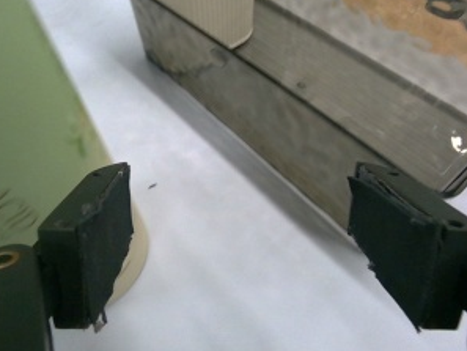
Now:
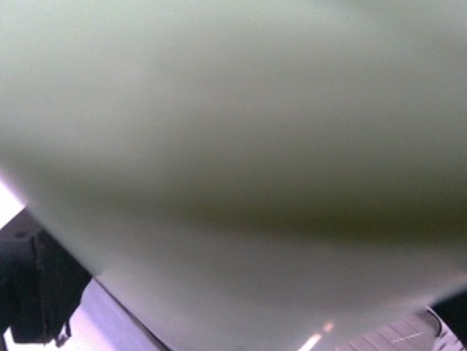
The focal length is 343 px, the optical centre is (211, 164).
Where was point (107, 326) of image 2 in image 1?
[185, 113]
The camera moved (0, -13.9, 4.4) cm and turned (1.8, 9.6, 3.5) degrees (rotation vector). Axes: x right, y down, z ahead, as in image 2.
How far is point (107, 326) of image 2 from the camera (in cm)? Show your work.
Match in image 1: (185, 113)
Lens distortion: small
Without the rotation = (185, 113) rotated by (-1.8, -9.6, -3.5) degrees = (123, 126)
Shift in y = 126 − 326 = -200 px
Pixels from centre = 126 − 164 = -38 px
Depth = (focal length × move down − pixels from centre × move ahead) / shift = (343 × (-13.9) − (-38) × 4.4) / (-200) = (-4767.7 − (-167.2)) / (-200) = -4600.5 / (-200) = 23.0 cm
